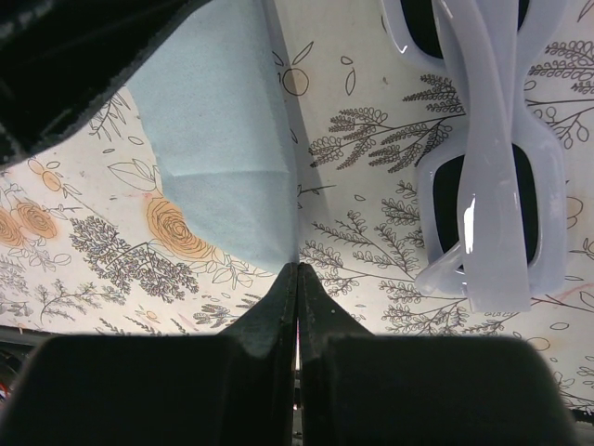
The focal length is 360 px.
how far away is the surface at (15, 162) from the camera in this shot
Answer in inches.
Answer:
2.5
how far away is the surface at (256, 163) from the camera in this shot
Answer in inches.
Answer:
5.7
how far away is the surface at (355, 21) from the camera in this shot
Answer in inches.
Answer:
4.2
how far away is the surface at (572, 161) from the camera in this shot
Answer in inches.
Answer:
4.4
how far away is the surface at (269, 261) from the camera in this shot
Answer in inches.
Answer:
6.7
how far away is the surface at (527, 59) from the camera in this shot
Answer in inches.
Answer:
3.9
